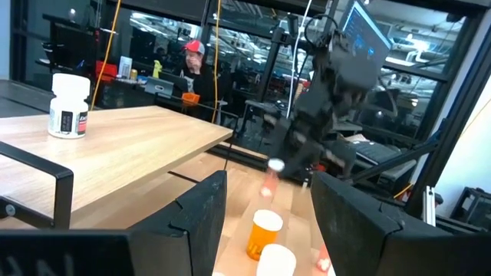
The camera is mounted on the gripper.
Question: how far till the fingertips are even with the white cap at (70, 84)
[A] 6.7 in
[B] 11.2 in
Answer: A

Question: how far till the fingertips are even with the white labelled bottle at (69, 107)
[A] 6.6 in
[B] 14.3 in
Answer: A

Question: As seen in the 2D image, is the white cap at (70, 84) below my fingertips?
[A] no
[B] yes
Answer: A

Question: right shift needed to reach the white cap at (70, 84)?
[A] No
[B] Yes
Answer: A

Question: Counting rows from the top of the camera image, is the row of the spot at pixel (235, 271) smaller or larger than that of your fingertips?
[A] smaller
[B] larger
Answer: B

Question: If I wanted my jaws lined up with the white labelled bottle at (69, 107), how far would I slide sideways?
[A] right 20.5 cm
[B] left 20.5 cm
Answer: B

